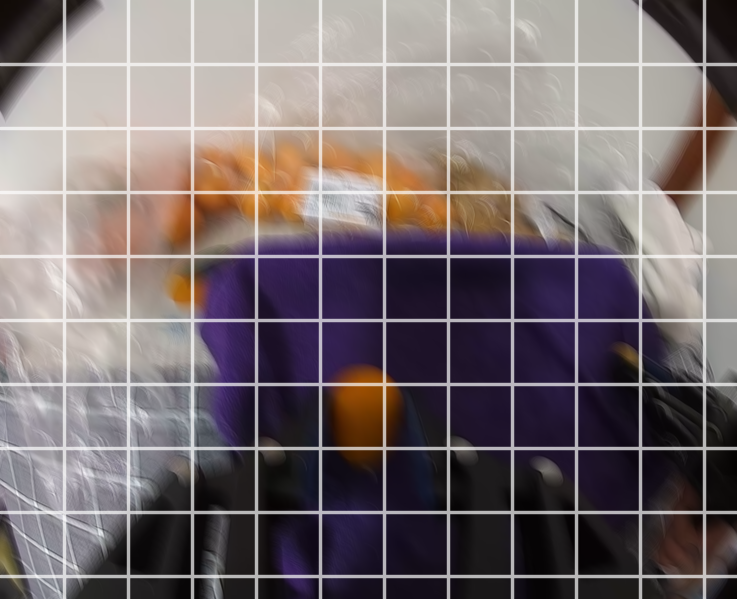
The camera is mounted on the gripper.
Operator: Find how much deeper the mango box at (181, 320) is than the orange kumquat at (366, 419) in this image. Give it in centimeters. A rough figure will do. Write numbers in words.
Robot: five centimetres
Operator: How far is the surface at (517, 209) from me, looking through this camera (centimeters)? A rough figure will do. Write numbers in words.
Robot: twenty-one centimetres
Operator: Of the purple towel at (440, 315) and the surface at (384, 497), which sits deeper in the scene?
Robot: the purple towel at (440, 315)
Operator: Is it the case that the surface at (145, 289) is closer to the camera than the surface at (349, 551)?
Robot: nope
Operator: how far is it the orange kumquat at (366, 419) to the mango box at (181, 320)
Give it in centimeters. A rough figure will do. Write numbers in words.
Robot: thirteen centimetres
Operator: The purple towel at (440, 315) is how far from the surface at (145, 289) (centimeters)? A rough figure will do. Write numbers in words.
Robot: eighteen centimetres
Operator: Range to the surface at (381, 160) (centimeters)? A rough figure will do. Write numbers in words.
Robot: twenty-one centimetres
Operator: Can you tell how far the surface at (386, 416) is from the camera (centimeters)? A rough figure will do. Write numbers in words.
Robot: ten centimetres
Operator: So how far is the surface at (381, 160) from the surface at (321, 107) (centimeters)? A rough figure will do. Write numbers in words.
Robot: six centimetres
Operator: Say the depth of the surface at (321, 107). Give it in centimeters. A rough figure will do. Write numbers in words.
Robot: eighteen centimetres
